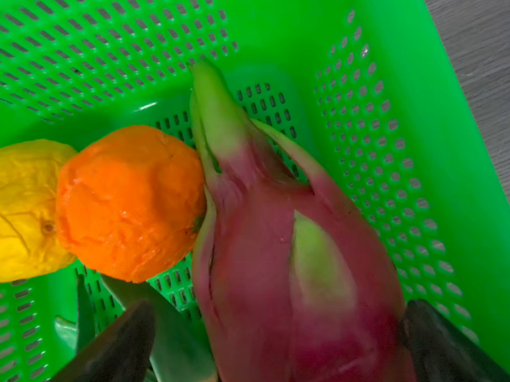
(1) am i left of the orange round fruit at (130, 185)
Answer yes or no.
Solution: no
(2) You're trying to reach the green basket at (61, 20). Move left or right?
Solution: left
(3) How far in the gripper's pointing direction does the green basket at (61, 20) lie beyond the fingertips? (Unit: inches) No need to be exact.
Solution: approximately 3 inches
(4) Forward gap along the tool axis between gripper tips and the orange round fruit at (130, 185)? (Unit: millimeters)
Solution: approximately 41 millimeters
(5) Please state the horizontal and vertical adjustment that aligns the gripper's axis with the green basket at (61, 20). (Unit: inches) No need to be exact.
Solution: left 4 inches / up 3 inches
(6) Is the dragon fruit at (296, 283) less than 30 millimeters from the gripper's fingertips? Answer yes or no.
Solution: yes
